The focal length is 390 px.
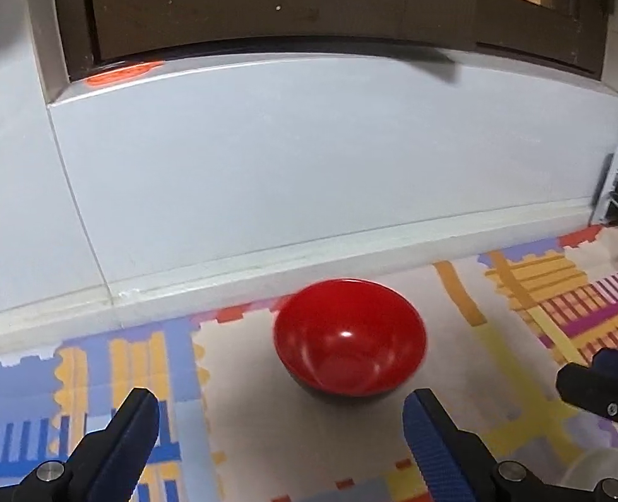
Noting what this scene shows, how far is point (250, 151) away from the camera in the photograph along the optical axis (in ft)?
1.057

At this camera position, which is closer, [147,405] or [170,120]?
[147,405]

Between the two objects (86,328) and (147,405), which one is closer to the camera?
(147,405)

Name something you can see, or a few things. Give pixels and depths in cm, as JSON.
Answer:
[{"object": "dark outer wall", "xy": [351, 338], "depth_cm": 33.9}]

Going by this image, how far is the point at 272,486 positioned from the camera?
0.247m

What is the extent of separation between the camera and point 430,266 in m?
0.440

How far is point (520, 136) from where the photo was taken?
1.340 ft

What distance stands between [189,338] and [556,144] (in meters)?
0.514

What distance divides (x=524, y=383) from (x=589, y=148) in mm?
389

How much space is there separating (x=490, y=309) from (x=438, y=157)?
0.175 metres

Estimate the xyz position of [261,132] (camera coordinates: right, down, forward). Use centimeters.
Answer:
(-3.9, -10.0, 31.6)

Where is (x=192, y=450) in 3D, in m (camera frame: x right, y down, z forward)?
(-0.091, 0.157, 0.268)

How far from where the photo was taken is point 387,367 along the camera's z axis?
311mm

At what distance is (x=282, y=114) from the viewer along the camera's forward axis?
313 millimetres

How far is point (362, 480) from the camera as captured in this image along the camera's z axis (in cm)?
25.2

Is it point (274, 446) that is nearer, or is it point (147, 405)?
point (147, 405)

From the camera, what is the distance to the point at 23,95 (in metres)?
0.221

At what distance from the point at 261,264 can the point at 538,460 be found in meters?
0.325
